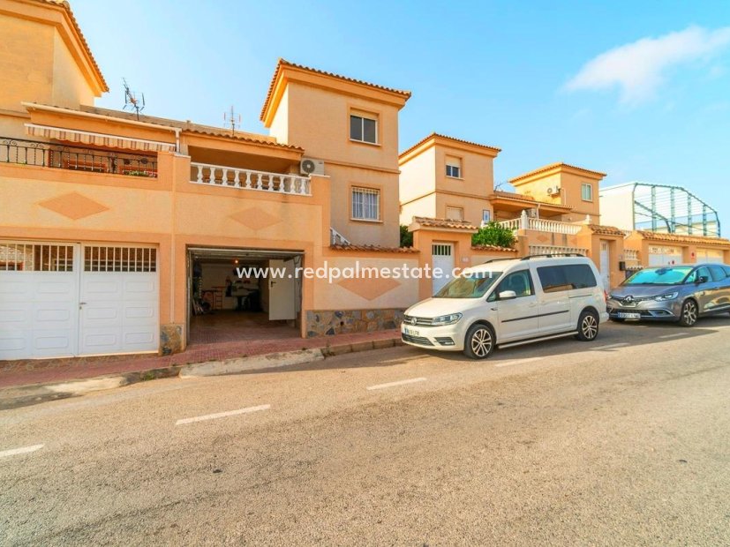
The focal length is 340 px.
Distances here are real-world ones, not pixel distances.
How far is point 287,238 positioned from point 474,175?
14.4 metres

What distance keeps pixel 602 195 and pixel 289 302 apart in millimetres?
34948

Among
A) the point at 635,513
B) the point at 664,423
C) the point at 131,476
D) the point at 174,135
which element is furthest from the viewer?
the point at 174,135

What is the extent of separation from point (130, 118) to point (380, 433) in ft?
43.9

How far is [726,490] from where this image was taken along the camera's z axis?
8.38 ft

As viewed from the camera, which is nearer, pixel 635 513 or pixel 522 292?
pixel 635 513

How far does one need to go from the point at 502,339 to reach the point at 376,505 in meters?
5.22

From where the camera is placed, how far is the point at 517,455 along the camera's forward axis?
3.07m

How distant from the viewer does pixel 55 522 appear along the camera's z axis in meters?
2.41

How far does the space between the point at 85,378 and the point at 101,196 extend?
3.90m

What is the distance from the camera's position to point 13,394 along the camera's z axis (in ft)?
18.0

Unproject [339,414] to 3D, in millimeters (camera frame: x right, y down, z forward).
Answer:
(-313, 1715, 4185)

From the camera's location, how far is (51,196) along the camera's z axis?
283 inches

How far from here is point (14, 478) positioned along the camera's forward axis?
302 cm

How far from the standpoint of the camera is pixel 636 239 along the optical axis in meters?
16.8

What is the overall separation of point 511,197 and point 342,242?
14399 millimetres

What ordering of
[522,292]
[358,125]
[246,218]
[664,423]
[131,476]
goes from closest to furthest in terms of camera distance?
[131,476] < [664,423] < [522,292] < [246,218] < [358,125]

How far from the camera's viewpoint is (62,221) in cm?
725

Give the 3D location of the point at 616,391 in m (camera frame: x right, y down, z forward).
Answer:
(3.37, 1.58, 4.60)

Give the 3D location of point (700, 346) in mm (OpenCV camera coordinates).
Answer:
(6833, 1479, 6990)

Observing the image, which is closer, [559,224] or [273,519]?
[273,519]

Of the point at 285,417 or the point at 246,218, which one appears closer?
the point at 285,417

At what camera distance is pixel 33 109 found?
29.7ft
